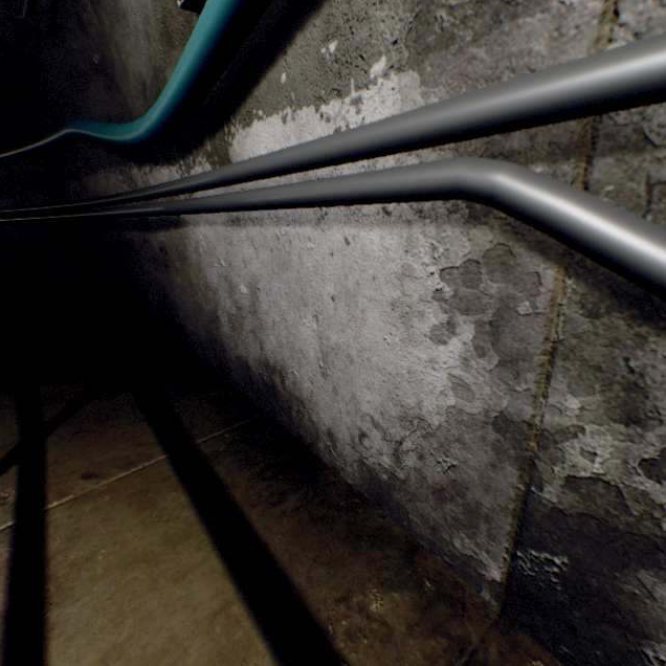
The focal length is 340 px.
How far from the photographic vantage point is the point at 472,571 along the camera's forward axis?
92 cm

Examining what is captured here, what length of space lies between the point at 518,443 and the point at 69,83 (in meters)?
3.36

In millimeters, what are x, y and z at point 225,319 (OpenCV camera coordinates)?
(-599, -73, 1868)

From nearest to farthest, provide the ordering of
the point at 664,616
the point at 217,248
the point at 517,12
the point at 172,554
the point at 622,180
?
the point at 622,180 → the point at 517,12 → the point at 664,616 → the point at 172,554 → the point at 217,248

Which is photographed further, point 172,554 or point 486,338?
point 172,554

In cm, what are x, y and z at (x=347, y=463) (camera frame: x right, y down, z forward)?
(5, 50, 129)

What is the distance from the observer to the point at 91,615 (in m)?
0.91

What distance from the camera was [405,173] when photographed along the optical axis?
0.65 m

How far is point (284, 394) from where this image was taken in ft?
5.16

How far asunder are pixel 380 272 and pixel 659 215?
0.54 metres

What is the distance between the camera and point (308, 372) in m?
1.34

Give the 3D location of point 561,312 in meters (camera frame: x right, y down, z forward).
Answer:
(0.40, -0.04, 0.59)

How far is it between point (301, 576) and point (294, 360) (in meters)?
0.73

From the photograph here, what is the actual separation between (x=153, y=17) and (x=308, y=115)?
114 centimetres

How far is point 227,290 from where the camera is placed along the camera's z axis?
174 cm

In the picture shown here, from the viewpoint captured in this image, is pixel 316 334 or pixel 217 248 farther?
pixel 217 248

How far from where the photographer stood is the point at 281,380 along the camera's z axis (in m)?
1.56

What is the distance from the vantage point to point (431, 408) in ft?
2.90

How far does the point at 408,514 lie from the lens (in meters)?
1.08

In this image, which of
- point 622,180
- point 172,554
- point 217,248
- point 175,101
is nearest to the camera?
point 622,180

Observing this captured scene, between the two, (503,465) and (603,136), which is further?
(503,465)

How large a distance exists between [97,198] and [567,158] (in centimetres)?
312

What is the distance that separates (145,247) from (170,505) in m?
1.97
